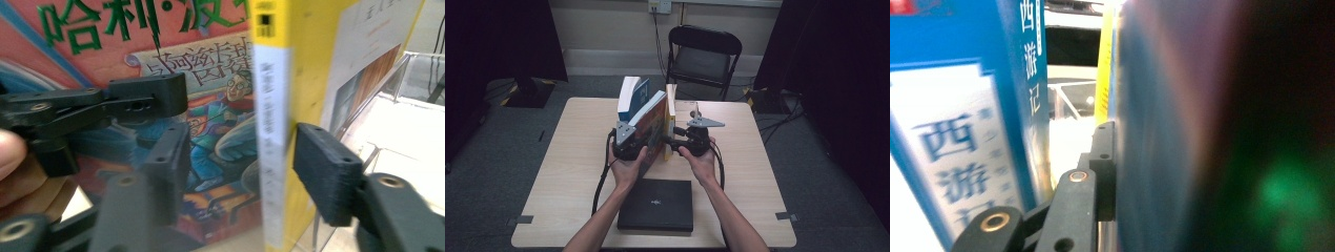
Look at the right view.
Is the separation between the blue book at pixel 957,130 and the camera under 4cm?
no
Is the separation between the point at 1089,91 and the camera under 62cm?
yes
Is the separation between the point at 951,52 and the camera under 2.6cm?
no
